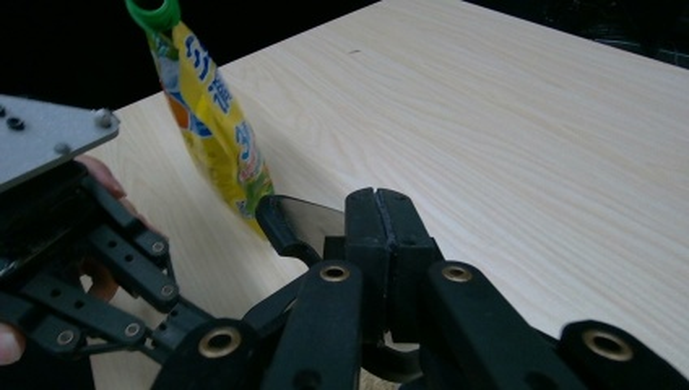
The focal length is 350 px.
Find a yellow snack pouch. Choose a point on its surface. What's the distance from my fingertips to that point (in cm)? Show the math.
Where the fingertips would meet: pixel (371, 215), depth ~ 11.2 cm
Yellow snack pouch: pixel (216, 130), depth ~ 20.1 cm
Forward = object depth - fingertip depth = 20.1 - 11.2 = 8.9 cm
Right of the fingertips ~ -8.1 cm
Down from the fingertips ~ -4.3 cm
Straight-line distance = sqrt(forward**2 + right**2 + down**2) = sqrt(8.9**2 + (-8.1)**2 + (-4.3)**2) = 12.8 cm
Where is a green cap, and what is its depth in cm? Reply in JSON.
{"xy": [158, 20], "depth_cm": 14.9}
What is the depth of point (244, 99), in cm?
42.7
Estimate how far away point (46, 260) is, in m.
0.145
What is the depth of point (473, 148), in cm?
32.9
